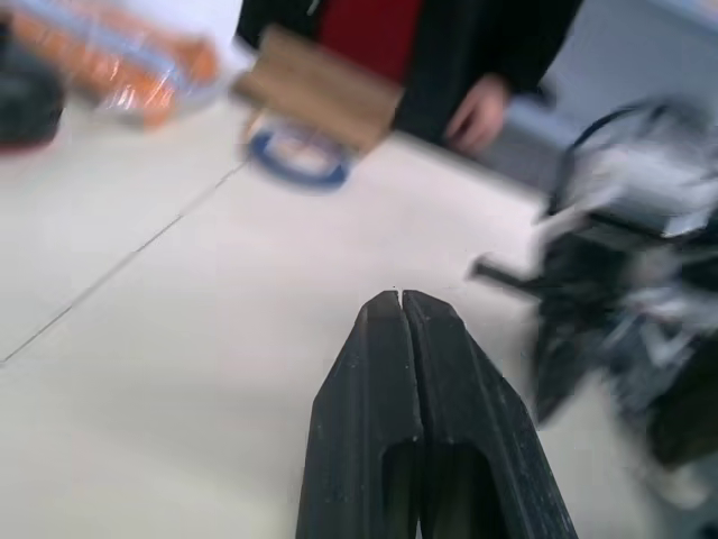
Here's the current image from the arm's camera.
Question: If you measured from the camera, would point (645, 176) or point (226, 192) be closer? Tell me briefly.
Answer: Point (645, 176) is the nearer one.

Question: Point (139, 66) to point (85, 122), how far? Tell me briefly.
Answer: roughly 7.5 cm

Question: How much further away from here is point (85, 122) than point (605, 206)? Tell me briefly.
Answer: 21.4 cm farther.

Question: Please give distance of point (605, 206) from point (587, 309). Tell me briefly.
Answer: The distance is about 6.1 cm.

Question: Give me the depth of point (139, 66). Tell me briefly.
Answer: 42.4 cm from the camera.

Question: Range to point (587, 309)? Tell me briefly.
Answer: That's 23.0 cm.

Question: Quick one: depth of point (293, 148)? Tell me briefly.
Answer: It's about 51.0 cm away.

